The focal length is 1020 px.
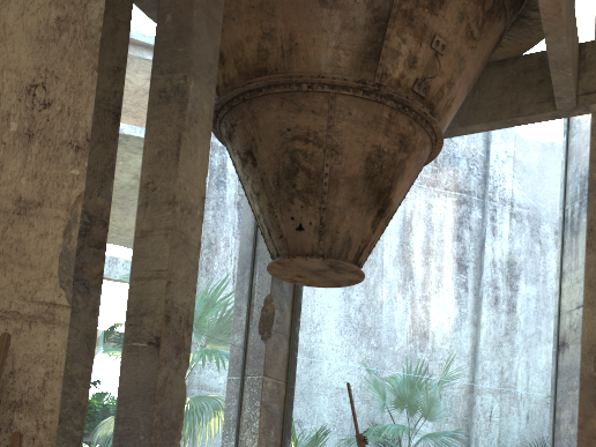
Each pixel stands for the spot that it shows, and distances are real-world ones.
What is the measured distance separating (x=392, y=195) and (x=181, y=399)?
289 cm

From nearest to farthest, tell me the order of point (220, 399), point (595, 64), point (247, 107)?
point (247, 107)
point (595, 64)
point (220, 399)

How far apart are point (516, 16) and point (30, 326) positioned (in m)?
6.39

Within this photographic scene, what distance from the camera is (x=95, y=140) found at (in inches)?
350

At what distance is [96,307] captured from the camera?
27.8 feet

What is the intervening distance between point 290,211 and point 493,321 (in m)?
46.6

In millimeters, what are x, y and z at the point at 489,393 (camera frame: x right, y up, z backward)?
(10362, -9040, -54125)

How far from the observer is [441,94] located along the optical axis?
339 inches

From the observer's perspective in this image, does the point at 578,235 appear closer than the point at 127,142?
Yes

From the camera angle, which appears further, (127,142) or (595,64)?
(127,142)

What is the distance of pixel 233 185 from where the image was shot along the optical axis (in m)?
49.6

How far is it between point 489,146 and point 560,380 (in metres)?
46.5

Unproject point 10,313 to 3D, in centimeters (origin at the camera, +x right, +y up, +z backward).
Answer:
(-131, -42, -478)

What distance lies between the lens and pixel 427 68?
8399 mm

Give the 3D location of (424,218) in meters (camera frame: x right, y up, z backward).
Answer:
(6.75, 0.24, -55.06)

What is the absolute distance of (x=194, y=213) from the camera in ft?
22.5

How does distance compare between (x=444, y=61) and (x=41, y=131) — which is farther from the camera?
(x=444, y=61)

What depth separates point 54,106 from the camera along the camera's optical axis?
514cm

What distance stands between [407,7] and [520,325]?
49.4 metres

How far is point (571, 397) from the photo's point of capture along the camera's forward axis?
1177 cm

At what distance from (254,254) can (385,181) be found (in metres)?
3.20

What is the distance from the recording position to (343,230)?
8.34m

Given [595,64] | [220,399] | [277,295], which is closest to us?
[595,64]
